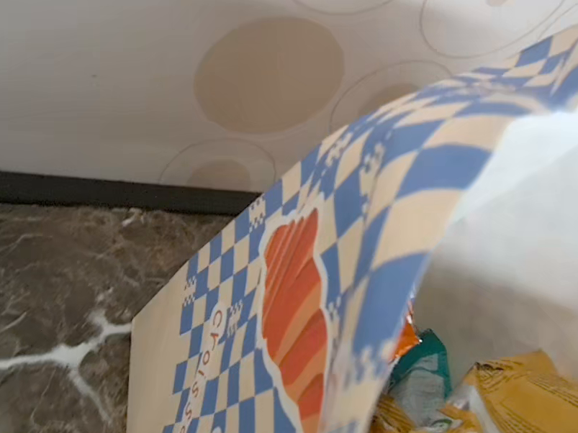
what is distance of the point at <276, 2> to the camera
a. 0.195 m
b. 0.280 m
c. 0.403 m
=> b
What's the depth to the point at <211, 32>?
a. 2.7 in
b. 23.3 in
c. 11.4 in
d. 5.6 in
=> c
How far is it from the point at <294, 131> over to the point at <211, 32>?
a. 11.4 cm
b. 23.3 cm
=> a
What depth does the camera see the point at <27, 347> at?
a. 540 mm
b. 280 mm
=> b
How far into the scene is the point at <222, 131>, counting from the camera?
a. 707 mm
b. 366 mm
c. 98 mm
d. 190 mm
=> b
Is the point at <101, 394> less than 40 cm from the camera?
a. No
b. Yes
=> b
